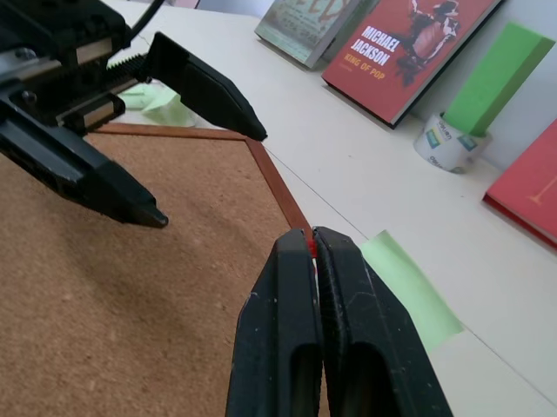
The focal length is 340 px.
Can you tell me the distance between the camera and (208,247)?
245mm

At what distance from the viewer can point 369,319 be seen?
6.1cm

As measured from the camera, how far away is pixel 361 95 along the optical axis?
565 millimetres

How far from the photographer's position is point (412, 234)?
351mm

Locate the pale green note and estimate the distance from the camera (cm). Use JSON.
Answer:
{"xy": [408, 282], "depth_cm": 28.1}

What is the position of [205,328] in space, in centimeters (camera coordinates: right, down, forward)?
(-4.0, 7.0, 19.7)

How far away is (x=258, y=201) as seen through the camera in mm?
301

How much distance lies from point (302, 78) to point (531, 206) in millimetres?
401

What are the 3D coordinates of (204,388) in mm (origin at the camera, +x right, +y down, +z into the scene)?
(-36, 92, 173)

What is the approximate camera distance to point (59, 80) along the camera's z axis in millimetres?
142

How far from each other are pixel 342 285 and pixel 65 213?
22.5 cm

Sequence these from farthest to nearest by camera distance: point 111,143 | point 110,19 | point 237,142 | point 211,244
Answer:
1. point 237,142
2. point 111,143
3. point 211,244
4. point 110,19

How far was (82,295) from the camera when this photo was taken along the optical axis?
0.624 ft

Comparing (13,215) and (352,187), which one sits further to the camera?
(352,187)

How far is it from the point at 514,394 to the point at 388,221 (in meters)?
0.174

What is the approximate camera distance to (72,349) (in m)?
0.168

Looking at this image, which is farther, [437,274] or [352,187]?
[352,187]

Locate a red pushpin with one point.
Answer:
(311,247)

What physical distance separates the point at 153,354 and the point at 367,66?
544mm
